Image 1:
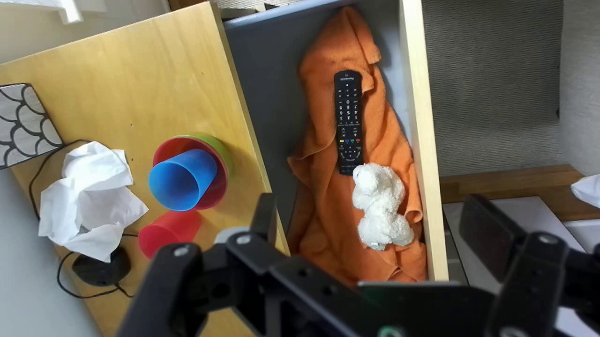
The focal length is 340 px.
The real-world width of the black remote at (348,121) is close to 2 inches.
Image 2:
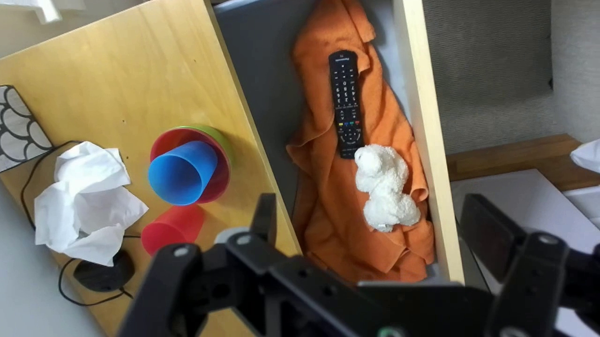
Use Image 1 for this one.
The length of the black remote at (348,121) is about 8 inches.
